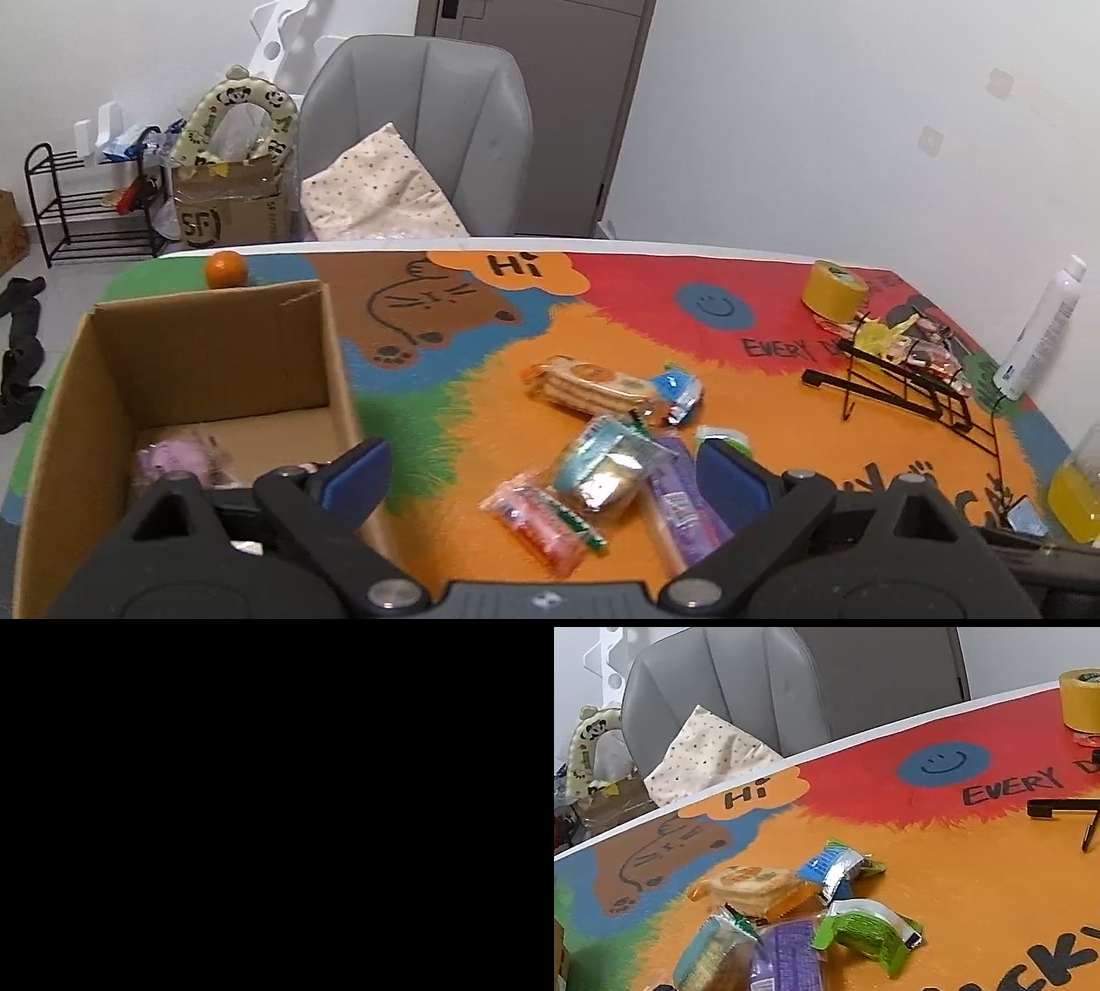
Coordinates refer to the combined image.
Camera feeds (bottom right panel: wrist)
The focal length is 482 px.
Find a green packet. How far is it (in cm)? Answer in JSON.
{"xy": [868, 934], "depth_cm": 27.6}
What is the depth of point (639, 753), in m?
1.032
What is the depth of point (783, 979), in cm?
26.7
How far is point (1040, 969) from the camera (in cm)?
24.4
